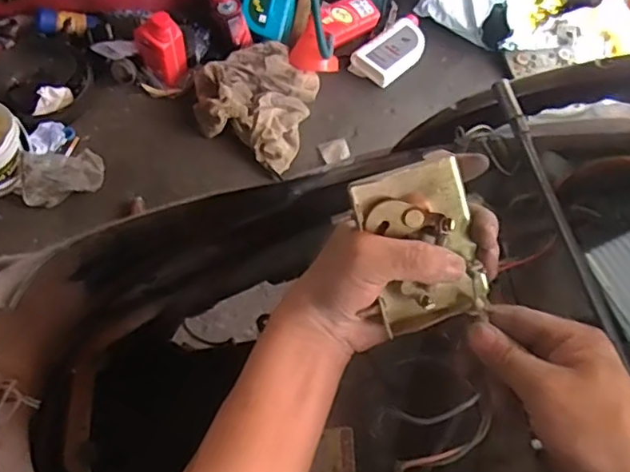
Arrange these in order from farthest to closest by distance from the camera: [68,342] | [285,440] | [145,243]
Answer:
1. [68,342]
2. [145,243]
3. [285,440]

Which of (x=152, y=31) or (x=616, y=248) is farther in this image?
(x=152, y=31)

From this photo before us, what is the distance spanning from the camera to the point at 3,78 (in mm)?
1258

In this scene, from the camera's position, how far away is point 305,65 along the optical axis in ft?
4.497

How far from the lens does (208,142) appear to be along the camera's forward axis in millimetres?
1313

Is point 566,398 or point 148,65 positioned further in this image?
point 148,65

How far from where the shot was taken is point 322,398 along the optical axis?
0.384m

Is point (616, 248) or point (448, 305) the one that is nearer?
point (448, 305)

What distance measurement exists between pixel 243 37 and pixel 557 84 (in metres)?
0.981

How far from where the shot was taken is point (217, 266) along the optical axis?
68.1cm

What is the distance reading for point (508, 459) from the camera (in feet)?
1.525

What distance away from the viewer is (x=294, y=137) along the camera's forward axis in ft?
4.337

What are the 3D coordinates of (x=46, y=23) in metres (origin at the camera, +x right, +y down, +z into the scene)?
(-0.622, -0.493, 1.286)

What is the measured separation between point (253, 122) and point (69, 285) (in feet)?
2.708

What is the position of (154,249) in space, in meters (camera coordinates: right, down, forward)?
(-0.152, 0.010, 0.558)

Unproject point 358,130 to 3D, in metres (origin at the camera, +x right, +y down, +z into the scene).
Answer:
(0.102, -0.257, 1.385)

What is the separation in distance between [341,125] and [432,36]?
1.273 ft

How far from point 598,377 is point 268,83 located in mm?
1137

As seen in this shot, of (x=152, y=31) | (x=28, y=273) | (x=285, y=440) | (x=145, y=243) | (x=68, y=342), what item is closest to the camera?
(x=285, y=440)

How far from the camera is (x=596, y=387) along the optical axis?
1.062 ft

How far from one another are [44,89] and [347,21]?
74.0 cm

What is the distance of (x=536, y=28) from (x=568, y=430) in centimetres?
146.5

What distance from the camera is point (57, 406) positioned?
2.063ft
